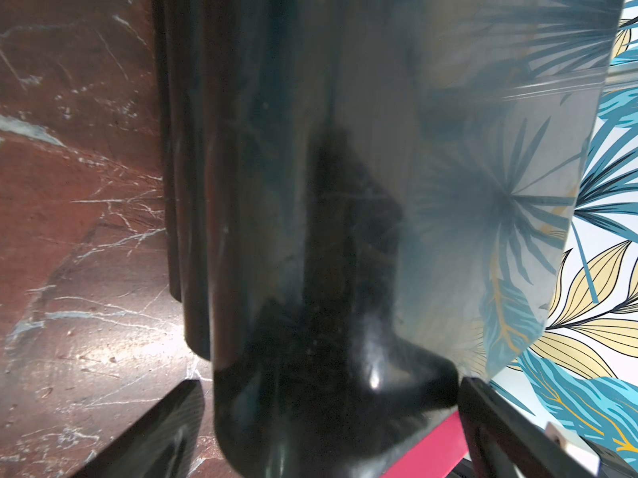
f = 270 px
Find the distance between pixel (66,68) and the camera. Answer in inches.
Approx. 6.2 in.
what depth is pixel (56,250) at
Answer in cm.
Approx. 16.9 cm.
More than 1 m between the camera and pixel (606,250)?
No.
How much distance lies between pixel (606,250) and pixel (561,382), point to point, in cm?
Approx. 29.7 cm.
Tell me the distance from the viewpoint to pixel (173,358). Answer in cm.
Approx. 22.0 cm.
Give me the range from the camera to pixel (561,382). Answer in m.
Approx. 0.595 m.
